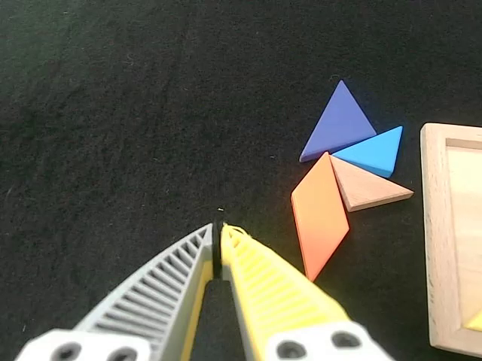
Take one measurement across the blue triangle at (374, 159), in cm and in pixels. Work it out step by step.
True size ~ 2.3 cm
Edge pixels: (366, 139), (382, 176)
Size in the image = sqrt((382 - 366)**2 + (176 - 139)**2) = 40 px
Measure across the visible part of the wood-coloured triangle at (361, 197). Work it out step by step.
True size ~ 2.2 cm
Edge pixels: (356, 210), (373, 173)
Size in the image = sqrt((373 - 356)**2 + (210 - 173)**2) = 41 px
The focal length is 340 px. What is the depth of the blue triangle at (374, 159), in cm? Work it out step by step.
Distance from the camera = focal length * true size / size in the image = 340 * 2.3 / 40 = 19.5 cm
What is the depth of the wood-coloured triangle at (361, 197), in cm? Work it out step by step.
Distance from the camera = focal length * true size / size in the image = 340 * 2.2 / 41 = 18.2 cm
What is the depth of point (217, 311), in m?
0.16
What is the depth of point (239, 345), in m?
0.16
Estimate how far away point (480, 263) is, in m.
0.16
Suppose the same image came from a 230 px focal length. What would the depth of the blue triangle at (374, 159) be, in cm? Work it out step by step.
Distance from the camera = focal length * true size / size in the image = 230 * 2.3 / 40 = 13.2 cm
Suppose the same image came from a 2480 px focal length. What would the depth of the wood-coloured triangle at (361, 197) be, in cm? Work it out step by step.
Distance from the camera = focal length * true size / size in the image = 2480 * 2.2 / 41 = 133.1 cm
